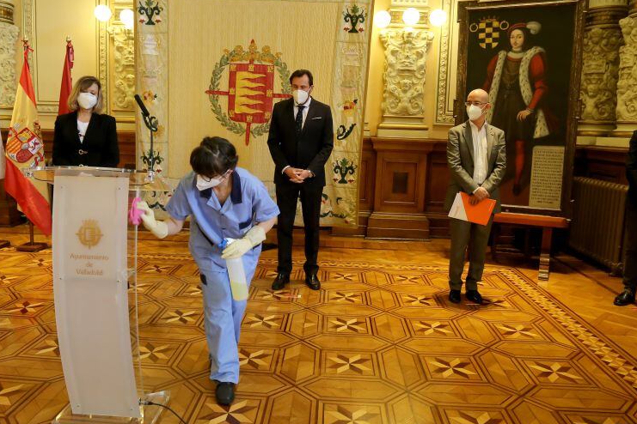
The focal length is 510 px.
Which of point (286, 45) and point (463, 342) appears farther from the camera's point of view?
point (286, 45)

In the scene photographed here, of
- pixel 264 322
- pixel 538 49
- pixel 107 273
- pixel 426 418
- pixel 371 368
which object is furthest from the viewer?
pixel 538 49

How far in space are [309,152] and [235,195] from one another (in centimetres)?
180

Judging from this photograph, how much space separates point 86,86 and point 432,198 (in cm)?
382

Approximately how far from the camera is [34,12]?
18.9 ft

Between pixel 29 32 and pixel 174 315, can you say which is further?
pixel 29 32

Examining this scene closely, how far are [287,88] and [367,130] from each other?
1316 mm

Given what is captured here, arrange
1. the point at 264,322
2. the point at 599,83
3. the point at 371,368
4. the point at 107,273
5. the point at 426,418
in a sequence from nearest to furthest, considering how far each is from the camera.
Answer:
the point at 107,273
the point at 426,418
the point at 371,368
the point at 264,322
the point at 599,83

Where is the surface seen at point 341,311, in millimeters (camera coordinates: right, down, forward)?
(153, 666, 3415)

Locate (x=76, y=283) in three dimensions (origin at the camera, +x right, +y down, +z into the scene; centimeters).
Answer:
(-88, 26, 181)

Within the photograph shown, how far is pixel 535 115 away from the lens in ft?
14.7

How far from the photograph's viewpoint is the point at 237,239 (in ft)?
7.04

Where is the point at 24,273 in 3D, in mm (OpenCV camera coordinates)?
(-2353, 490, 3989)

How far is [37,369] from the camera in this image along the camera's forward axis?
2.45 meters

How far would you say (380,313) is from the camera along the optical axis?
339 cm

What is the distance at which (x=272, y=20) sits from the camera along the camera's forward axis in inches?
188

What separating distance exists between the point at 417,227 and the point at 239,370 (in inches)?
141

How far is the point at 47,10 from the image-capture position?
5.77 metres

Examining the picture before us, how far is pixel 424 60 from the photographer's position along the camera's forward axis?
18.2 feet

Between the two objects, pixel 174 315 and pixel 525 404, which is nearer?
pixel 525 404

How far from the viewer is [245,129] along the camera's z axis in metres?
4.92

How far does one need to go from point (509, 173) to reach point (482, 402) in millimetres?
2767

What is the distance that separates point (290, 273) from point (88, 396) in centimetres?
212
